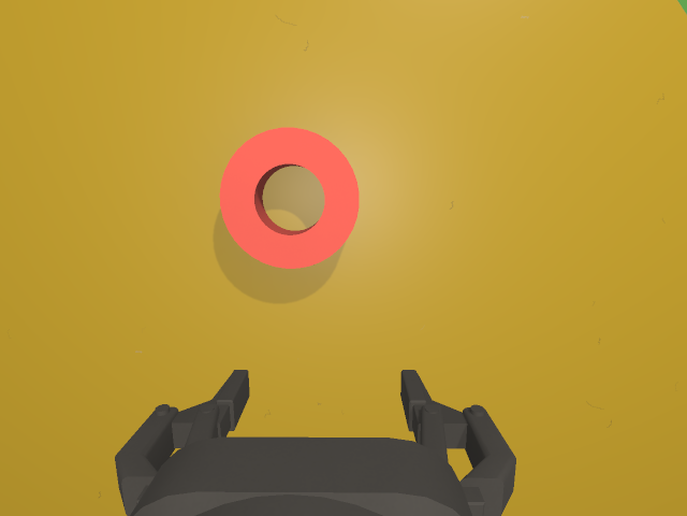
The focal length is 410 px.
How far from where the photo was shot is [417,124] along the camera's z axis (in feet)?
0.65

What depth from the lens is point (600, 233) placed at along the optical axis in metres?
0.21

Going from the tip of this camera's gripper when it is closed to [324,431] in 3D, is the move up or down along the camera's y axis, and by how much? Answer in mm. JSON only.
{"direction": "down", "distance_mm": 45}

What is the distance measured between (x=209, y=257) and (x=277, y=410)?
9.1 centimetres

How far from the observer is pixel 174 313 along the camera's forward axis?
0.702ft

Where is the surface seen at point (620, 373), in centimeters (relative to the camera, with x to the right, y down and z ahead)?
(14.9, 6.2, 21.9)

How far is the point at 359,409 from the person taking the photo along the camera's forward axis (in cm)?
22.3

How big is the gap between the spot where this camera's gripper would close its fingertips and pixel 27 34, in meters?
0.21

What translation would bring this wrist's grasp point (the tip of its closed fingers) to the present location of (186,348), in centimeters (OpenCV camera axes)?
(-7.6, -0.3, 5.0)

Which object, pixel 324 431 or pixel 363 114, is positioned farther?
pixel 324 431

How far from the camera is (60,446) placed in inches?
8.96

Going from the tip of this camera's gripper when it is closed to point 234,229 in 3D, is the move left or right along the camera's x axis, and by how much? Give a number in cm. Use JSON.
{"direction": "left", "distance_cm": 4.2}

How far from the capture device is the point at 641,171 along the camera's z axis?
7.90 inches

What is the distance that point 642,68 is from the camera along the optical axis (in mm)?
192

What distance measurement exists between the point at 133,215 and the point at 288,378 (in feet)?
0.38

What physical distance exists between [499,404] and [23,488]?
0.27 meters

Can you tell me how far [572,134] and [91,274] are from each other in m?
0.25

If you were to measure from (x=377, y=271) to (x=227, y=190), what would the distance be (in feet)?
0.27

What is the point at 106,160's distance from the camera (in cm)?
20.0

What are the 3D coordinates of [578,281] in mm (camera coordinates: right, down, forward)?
(121, 12, 210)

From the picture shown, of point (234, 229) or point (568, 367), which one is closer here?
point (234, 229)

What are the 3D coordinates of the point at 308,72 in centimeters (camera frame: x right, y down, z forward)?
(-1.7, -8.8, 19.3)

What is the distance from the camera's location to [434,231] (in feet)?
0.68

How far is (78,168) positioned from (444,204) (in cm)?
18.2

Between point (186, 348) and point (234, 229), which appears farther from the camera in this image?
point (186, 348)
